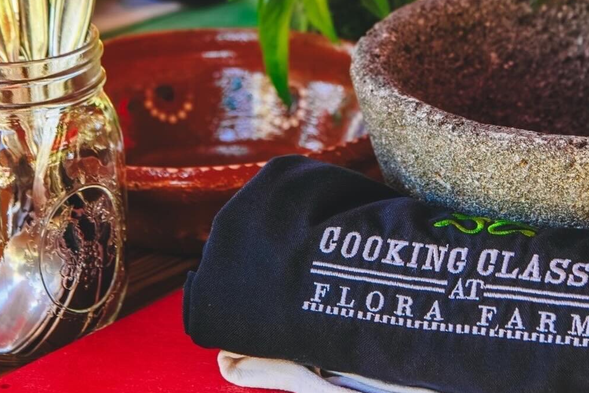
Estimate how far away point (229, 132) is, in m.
0.802
